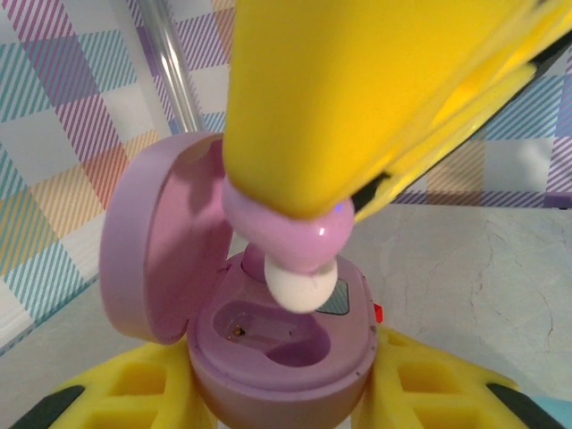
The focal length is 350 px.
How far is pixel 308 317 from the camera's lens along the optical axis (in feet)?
0.239

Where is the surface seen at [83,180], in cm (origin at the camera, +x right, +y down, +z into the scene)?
(-31.7, -5.7, 55.9)

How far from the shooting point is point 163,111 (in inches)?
27.99

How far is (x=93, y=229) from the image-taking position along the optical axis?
0.576 meters

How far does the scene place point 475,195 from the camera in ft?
1.952

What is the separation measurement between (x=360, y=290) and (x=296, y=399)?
34 mm

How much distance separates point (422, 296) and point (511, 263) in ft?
0.393

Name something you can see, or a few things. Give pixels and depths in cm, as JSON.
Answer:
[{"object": "open charging case", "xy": [269, 381], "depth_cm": 5.7}, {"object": "lavender earbud", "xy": [298, 243], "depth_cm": 4.6}]

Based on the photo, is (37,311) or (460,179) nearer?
(37,311)

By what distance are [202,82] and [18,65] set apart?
314 millimetres

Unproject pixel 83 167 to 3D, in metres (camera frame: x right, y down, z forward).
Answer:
(-0.317, -0.077, 0.559)

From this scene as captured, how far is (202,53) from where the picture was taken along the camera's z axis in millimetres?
675

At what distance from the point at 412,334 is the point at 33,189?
526mm

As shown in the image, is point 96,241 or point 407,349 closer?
point 407,349

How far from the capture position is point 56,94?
51.9 centimetres

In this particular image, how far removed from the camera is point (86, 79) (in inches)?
21.99

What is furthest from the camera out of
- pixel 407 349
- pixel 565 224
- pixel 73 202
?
pixel 73 202

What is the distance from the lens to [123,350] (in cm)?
40.7
